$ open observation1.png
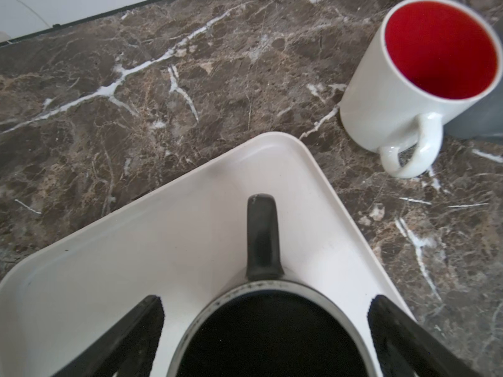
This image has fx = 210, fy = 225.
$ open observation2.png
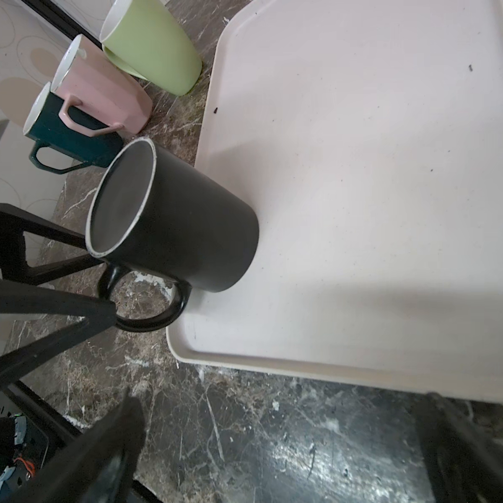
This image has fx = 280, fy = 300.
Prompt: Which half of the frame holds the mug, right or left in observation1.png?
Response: right

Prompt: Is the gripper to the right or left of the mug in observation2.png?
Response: right

